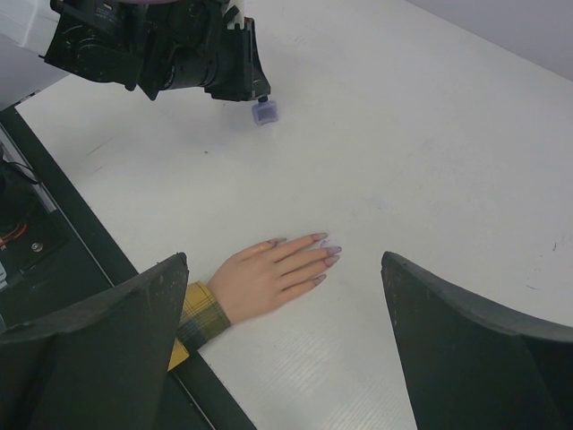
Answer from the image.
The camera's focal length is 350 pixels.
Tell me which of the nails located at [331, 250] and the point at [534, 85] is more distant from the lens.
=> The point at [534, 85].
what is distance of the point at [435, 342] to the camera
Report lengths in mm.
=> 97 millimeters.
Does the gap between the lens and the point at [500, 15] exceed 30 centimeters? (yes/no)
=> Yes.
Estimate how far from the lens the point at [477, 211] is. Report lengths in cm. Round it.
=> 47 centimeters.
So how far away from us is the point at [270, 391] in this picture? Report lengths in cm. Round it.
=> 39 centimeters.
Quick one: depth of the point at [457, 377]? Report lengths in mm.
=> 85 millimeters.
